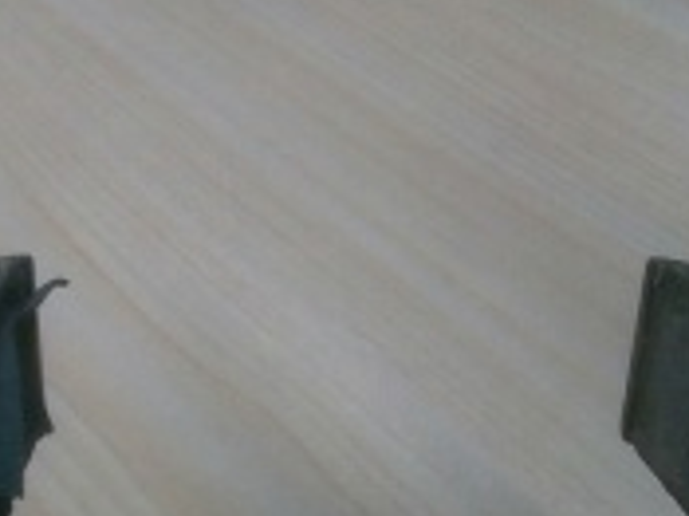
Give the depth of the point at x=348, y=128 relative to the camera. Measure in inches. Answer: 6.9 inches
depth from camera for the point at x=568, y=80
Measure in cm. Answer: 18.1 centimeters
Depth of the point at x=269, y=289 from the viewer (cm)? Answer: 15.5 centimeters
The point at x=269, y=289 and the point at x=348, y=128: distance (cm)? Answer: 4.0 centimeters
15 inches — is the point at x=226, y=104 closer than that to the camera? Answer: yes
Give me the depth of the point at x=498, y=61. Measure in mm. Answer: 184 millimeters
